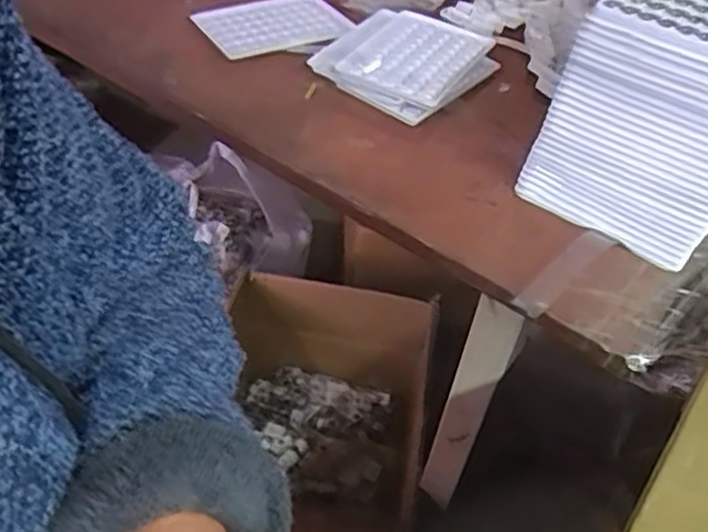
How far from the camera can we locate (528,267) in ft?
1.58

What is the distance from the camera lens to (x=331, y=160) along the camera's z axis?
553 millimetres

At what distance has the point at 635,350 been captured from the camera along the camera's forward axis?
1.422 feet

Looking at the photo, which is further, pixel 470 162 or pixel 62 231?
pixel 470 162

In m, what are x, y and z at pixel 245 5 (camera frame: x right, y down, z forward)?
(-0.102, -0.247, 0.691)

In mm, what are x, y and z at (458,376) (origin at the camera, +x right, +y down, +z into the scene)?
(94, 99, 644)

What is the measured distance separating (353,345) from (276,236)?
21.1cm

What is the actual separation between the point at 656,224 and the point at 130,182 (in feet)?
1.11

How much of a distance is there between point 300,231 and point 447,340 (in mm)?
291

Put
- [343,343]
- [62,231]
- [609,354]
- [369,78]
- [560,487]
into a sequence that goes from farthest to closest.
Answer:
[343,343] > [560,487] > [369,78] > [609,354] > [62,231]

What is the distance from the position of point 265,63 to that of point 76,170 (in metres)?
0.36

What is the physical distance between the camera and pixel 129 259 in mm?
333

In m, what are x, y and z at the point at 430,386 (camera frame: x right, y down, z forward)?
(0.121, 0.191, 1.138)

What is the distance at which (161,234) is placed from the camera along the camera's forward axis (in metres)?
0.36

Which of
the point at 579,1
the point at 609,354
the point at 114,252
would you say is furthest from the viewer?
the point at 579,1

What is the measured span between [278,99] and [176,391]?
0.36m

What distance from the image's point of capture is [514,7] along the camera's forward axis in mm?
710

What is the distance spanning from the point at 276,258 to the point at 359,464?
36.6cm

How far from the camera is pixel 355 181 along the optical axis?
0.53m

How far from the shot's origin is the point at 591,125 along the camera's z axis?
478mm

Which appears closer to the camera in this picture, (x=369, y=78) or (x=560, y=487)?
(x=369, y=78)

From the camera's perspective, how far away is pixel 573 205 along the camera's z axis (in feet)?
1.67

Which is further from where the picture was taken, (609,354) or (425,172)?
(425,172)
